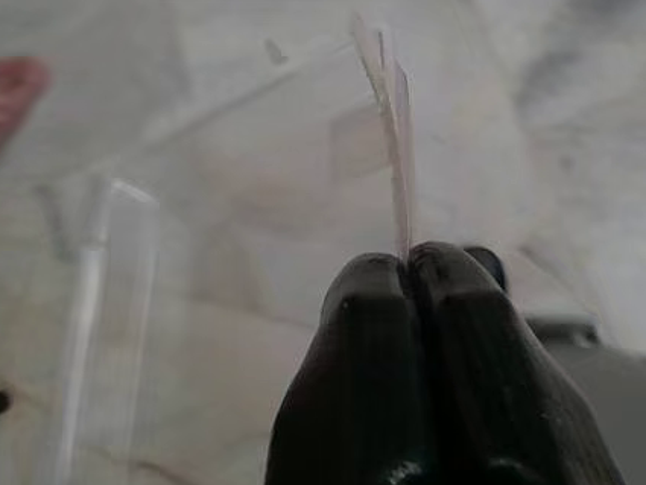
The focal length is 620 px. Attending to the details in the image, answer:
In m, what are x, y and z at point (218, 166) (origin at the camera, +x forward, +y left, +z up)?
(0.724, 0.120, 0.088)

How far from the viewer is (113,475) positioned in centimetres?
74.1

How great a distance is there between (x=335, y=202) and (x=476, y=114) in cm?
18.0

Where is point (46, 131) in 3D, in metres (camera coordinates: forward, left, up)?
(0.816, 0.356, 0.144)

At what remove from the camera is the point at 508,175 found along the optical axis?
25.42 inches

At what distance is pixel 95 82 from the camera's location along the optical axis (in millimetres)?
802

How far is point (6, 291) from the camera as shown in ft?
2.705

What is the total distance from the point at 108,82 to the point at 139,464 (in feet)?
1.526

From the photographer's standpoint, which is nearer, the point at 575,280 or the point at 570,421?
the point at 570,421

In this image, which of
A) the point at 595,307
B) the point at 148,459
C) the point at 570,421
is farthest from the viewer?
the point at 148,459

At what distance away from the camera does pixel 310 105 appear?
698 millimetres

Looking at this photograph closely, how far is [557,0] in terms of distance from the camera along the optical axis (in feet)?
2.119

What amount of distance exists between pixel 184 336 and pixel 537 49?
0.505m

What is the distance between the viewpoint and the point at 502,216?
64.3cm

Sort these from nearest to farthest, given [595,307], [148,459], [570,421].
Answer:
[570,421], [595,307], [148,459]

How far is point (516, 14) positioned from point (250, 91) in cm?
31.0

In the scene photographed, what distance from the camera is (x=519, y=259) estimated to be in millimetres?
636

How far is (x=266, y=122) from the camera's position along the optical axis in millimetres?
712

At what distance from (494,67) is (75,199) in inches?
20.85

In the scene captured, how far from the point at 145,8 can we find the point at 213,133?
0.206 meters

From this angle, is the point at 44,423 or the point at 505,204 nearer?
the point at 505,204

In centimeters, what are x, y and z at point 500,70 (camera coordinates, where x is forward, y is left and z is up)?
(65.4, -19.2, 18.6)

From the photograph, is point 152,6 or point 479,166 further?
point 152,6
